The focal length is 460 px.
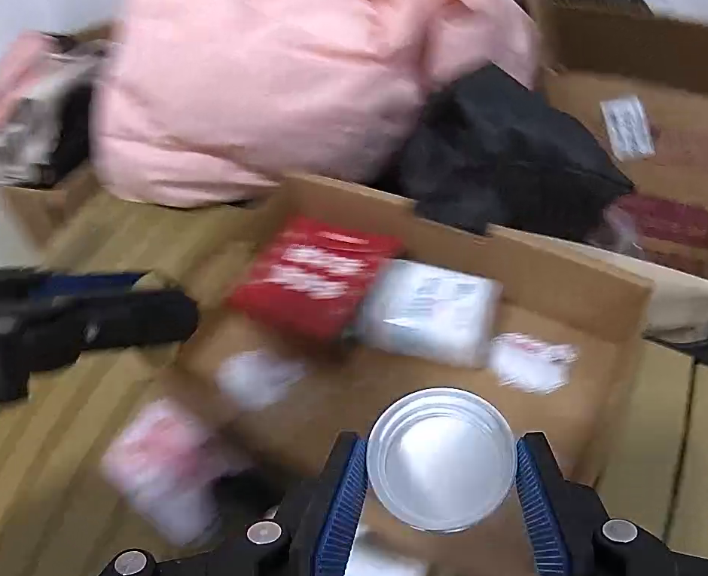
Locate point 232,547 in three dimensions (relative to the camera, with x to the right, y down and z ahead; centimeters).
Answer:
(-2.3, 4.4, 7.0)

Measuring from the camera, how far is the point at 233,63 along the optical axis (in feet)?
1.128

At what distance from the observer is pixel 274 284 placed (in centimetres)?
34.9

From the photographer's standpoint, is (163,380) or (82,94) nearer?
(163,380)

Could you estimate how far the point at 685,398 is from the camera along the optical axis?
0.848 ft

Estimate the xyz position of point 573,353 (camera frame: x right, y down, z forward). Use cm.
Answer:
(15.3, 4.6, 29.7)

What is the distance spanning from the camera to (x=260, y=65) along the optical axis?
34.1 cm

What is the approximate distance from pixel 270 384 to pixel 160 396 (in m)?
0.098

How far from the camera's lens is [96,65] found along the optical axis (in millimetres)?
691

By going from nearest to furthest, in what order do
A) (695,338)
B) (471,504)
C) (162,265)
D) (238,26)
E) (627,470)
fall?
(471,504)
(627,470)
(695,338)
(238,26)
(162,265)

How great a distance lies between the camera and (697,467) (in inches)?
8.85

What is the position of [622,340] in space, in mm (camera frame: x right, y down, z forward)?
(187, 35, 285)

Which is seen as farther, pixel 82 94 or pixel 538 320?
pixel 82 94

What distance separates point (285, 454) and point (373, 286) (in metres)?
0.129

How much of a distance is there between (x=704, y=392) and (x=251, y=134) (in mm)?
414

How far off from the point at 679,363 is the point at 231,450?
327 millimetres

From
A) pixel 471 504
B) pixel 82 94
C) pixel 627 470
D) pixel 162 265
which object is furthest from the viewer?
pixel 82 94

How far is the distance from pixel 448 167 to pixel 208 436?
0.928ft

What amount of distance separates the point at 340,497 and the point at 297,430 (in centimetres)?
22.4

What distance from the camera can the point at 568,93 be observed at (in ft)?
1.266

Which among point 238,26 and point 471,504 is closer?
point 471,504

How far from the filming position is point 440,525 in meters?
0.111

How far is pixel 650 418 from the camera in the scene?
0.257m
